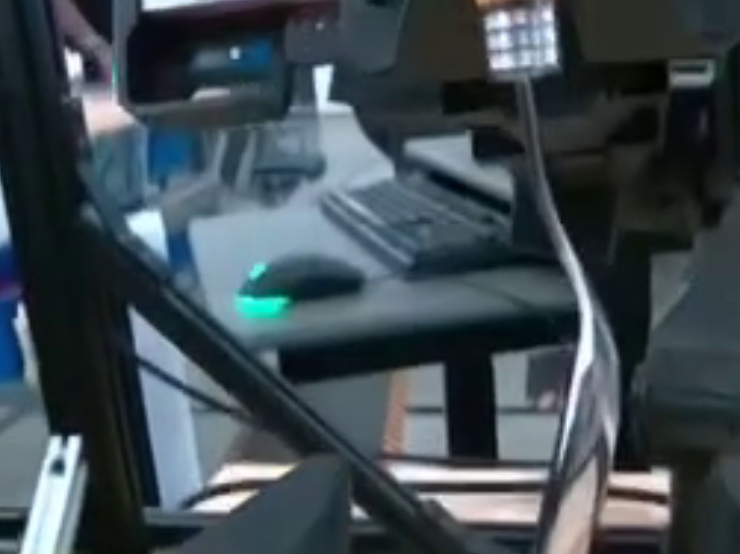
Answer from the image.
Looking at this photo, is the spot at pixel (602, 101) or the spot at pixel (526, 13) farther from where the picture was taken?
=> spot at pixel (602, 101)
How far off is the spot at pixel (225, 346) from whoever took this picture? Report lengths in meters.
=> 0.527
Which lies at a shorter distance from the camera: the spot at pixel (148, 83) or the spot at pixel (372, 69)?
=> spot at pixel (372, 69)
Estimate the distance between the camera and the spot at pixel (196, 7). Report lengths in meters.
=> 0.208
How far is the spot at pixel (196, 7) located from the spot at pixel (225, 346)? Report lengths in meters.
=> 0.335
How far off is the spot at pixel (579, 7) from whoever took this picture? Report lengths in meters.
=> 0.160
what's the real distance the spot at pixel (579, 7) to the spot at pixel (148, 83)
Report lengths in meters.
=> 0.102
